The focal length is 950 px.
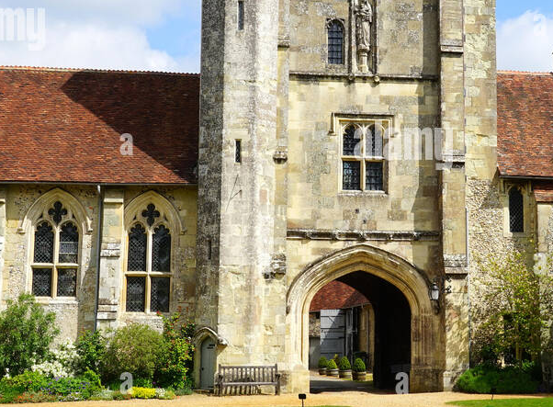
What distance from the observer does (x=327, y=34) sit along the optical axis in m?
28.9

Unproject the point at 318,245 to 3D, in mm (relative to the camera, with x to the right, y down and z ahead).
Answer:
(1230, 1233, 27950)

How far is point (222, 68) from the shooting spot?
27.2 metres

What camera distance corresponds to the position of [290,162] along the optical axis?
2830 centimetres

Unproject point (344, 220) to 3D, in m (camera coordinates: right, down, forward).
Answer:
(2.00, 0.52, 28.15)

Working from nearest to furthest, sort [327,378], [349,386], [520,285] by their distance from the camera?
[520,285] → [349,386] → [327,378]

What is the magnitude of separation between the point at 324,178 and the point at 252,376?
6186 millimetres

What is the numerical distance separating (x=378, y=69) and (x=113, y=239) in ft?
30.2

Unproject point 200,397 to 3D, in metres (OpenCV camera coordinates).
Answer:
(-1.94, 5.05, 25.41)

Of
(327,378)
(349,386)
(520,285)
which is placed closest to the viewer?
(520,285)

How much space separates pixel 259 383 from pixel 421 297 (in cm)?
552

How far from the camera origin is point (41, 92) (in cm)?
3088

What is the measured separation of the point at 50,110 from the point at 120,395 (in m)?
9.53

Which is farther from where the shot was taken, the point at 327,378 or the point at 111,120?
the point at 327,378

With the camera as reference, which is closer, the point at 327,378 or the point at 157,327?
the point at 157,327

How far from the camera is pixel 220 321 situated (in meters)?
26.3

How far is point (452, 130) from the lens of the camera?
28208 mm

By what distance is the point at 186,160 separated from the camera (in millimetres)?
28407

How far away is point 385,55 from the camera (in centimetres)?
2884

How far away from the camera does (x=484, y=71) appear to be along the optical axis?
2906cm

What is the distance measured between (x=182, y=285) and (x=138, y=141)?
4.60m

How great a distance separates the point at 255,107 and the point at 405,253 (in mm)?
6134

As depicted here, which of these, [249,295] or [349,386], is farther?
[349,386]
